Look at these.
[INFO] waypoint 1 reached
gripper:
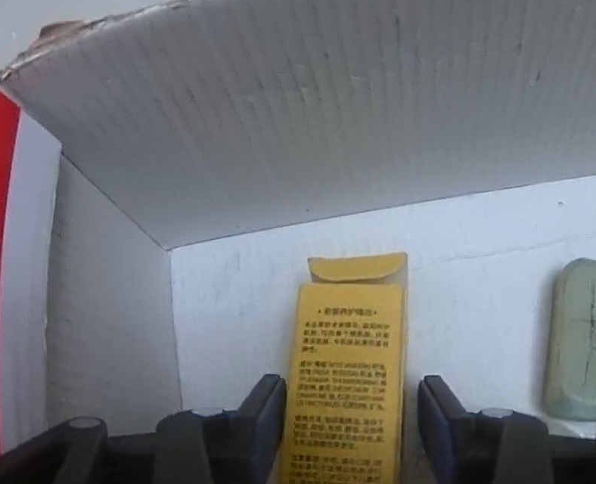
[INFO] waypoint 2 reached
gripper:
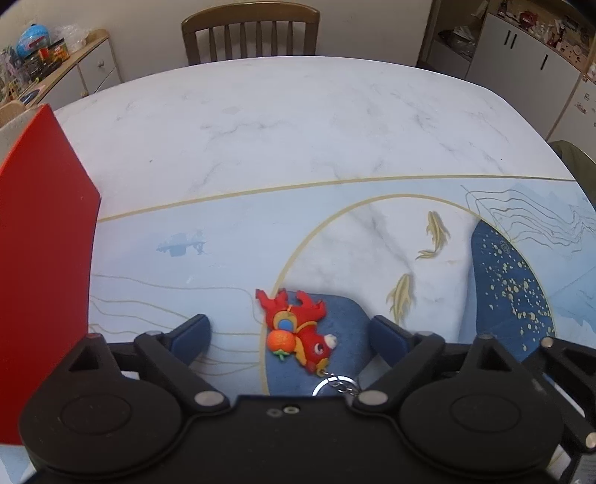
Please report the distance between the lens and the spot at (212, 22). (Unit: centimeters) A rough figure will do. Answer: 63
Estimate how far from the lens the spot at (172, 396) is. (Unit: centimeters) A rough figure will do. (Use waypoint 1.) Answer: 18
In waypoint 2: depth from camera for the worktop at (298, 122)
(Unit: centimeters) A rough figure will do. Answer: 26
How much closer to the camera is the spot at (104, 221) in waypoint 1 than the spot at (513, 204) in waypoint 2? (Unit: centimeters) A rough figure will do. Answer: 6
